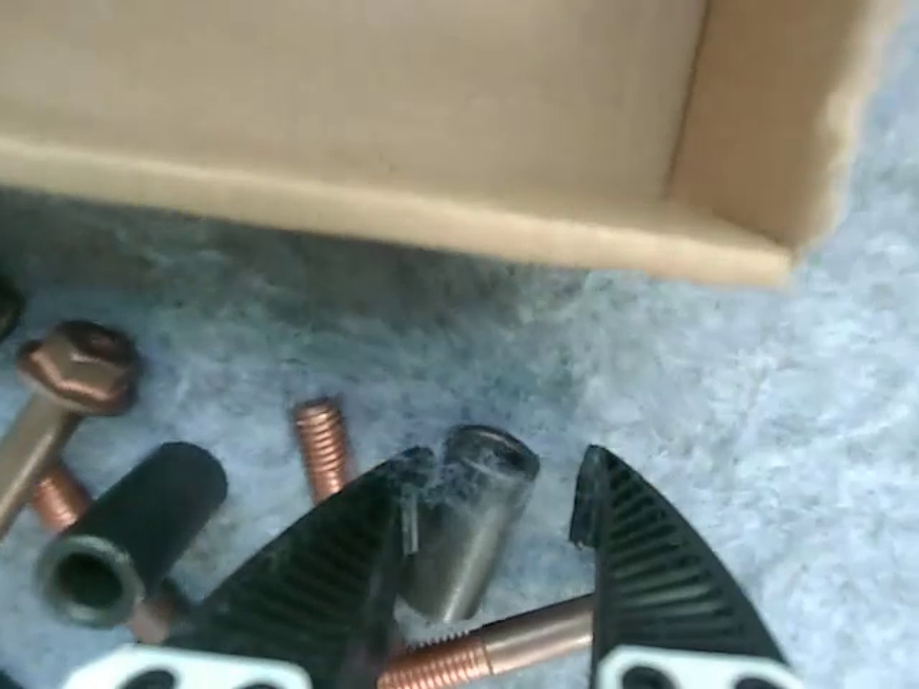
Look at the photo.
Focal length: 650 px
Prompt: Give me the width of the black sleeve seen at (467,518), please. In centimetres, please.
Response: 1.7

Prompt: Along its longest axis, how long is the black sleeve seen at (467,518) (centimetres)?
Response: 3.7

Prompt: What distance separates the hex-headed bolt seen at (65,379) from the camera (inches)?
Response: 4.4

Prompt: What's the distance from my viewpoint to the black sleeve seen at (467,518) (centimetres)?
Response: 11.1

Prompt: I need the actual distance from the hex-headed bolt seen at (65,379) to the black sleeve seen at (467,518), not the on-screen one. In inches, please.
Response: 2.9

